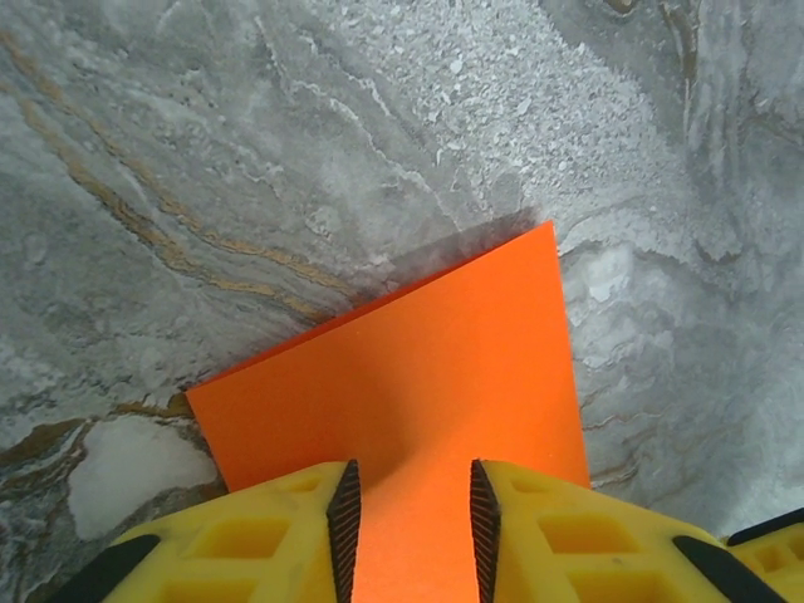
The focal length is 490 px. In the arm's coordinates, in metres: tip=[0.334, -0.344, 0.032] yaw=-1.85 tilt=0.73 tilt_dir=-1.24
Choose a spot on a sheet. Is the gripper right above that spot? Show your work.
Sheet: pixel (416, 377)
Going straight down, the gripper lands at: (372, 462)
Offset right in the image ≈ 0.011 m
Offset up in the image ≈ 0.018 m
Image right, in the arm's axes = (cos(yaw), sin(yaw)) = (cos(-1.85), sin(-1.85)) = (-0.276, -0.961)
Image up, in the arm's axes = (-sin(yaw), cos(yaw)) = (0.961, -0.276)
Move = offset right · image right + offset up · image up = 0.011 · (-0.276, -0.961) + 0.018 · (0.961, -0.276) = (0.014, -0.016) m
Goal = tip + move = (0.334, -0.344) + (0.014, -0.016) = (0.348, -0.360) m
Distance to move = √(0.014² + (-0.016)²) = 0.021 m
Lined up (within 0.02 m)? 0.021 ≥ 0.02, so no
